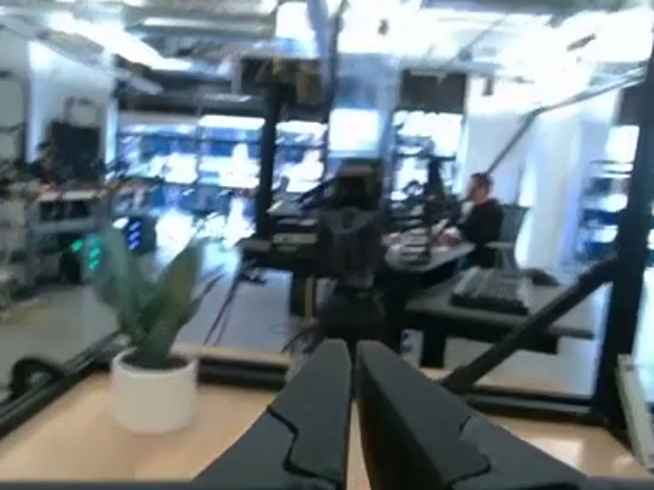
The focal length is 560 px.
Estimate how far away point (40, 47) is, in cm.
432.7
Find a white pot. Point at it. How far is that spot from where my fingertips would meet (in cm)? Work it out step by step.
Where the fingertips would meet: pixel (356, 370), depth ~ 11.0 cm
White pot: pixel (152, 394), depth ~ 61.9 cm
Ahead = object depth - fingertip depth = 61.9 - 11.0 = 50.9 cm
Right of the fingertips ~ -17.8 cm
Down from the fingertips ~ 11.6 cm
Distance = sqrt(ahead**2 + right**2 + down**2) = sqrt(50.9**2 + (-17.8)**2 + 11.6**2) = 55.2 cm
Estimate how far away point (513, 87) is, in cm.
404.7
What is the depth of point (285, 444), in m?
0.066
